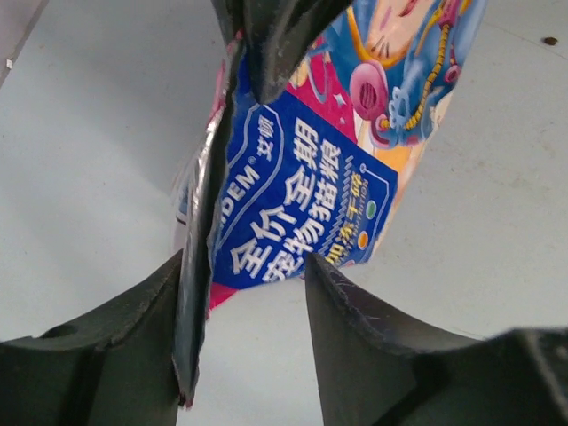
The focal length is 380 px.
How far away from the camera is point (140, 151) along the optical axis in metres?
0.451

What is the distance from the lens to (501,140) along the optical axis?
37.5 centimetres

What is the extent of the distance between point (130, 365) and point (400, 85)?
0.220 m

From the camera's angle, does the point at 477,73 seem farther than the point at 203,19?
No

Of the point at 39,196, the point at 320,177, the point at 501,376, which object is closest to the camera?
the point at 501,376

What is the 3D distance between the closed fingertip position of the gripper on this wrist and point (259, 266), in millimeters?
31

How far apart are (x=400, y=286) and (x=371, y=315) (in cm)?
32.0

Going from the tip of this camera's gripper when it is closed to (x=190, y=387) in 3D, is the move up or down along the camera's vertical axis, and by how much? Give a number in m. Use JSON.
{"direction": "down", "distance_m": 0.038}

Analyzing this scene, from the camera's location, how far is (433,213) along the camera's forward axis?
0.384 metres

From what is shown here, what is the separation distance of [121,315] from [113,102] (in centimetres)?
44.9

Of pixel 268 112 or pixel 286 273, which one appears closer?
pixel 268 112

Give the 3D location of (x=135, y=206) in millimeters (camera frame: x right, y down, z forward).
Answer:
(-181, -8, 449)

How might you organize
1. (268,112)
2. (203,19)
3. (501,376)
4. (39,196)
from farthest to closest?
(39,196) > (203,19) > (268,112) > (501,376)

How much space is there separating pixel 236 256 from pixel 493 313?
307 mm

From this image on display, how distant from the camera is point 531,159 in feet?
1.212

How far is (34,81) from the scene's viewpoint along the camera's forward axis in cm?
48.8

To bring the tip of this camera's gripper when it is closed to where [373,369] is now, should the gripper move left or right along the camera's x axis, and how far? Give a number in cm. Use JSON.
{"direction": "right", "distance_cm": 2.9}

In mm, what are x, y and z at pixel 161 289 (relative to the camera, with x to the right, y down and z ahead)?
(-33, 21, 100)

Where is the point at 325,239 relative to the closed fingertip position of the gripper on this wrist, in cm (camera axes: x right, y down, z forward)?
(3.6, -0.4, 6.1)

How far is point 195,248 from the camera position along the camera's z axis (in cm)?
10.4

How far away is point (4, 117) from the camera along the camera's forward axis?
0.496 meters

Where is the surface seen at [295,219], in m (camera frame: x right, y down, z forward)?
(0.005, 0.003, 0.185)

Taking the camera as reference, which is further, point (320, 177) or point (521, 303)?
point (521, 303)

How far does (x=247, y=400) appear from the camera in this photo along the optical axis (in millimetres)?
412

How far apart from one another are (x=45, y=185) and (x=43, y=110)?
101 mm

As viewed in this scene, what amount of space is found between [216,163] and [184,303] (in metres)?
0.040

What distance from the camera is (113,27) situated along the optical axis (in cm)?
46.6
